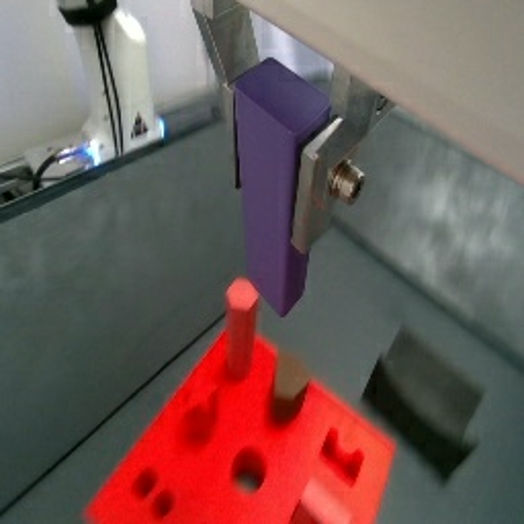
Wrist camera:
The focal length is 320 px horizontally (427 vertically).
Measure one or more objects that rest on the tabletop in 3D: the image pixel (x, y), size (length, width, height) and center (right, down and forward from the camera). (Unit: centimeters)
- black curved block: [424, 398]; [11.7, 10.9, 6.5]; [21.7, 12.9, 42.5] cm

